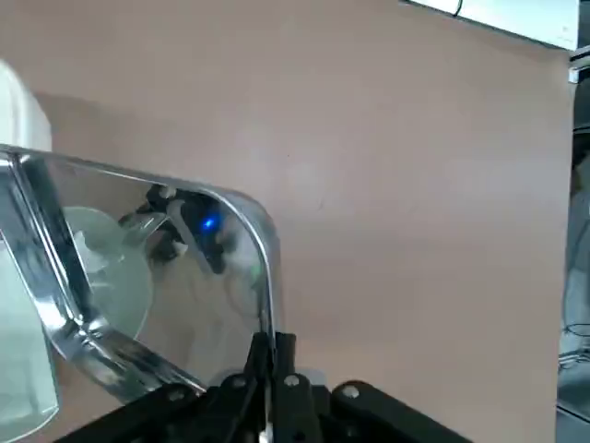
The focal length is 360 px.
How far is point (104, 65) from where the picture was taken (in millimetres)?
466

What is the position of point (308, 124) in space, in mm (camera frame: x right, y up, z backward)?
(20, 162, -584)

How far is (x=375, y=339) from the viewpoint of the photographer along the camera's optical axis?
2.156ft

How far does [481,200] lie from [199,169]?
577 millimetres

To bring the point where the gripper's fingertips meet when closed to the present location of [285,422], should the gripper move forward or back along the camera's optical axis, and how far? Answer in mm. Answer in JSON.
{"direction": "back", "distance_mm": 73}

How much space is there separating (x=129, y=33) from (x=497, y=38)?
70.5cm

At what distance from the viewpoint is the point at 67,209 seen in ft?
0.57

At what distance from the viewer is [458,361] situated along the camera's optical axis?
743 millimetres

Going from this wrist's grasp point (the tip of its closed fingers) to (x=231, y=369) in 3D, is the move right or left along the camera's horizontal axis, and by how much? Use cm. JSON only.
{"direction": "left", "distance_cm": 2.8}

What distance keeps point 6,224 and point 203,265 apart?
0.338 feet

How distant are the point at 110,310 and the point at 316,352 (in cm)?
47.0

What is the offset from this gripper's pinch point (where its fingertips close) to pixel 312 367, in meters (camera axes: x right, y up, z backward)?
(0.036, -0.192, -0.452)

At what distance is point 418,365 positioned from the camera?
70.1 cm

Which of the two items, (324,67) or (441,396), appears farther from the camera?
(441,396)

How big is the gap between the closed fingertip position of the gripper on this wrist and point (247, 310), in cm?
3.1

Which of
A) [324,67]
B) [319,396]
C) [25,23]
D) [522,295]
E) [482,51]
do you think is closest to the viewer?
[319,396]

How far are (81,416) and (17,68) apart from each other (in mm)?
451

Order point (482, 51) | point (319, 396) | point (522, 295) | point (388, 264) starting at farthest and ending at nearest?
point (522, 295), point (482, 51), point (388, 264), point (319, 396)

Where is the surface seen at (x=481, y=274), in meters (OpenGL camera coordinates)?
(0.395, -0.110, -0.757)

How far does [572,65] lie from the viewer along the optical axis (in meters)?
0.82

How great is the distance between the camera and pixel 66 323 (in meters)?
0.20

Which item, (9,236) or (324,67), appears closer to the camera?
(9,236)

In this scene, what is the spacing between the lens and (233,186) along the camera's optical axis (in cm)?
54.1

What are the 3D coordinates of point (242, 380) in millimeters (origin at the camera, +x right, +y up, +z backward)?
(-16, -49, -110)

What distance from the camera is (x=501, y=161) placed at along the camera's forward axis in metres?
0.76

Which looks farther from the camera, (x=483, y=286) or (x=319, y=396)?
(x=483, y=286)

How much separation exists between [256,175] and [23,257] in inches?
15.31
